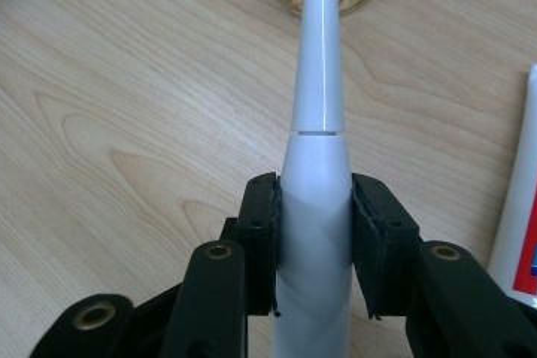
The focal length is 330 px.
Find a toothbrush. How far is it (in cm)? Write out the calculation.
Pixel: (311, 331)
Opposite edges: (280, 177), (350, 180)
Apparent size = √((350 − 280)² + (180 − 177)²) = 70 px
True size ≈ 2.1 cm
Depth = focal length × true size / apparent size = 330 × 2.1 / 70 = 9.9 cm
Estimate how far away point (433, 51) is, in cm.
18.5
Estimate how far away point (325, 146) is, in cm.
9.3
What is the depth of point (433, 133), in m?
0.17
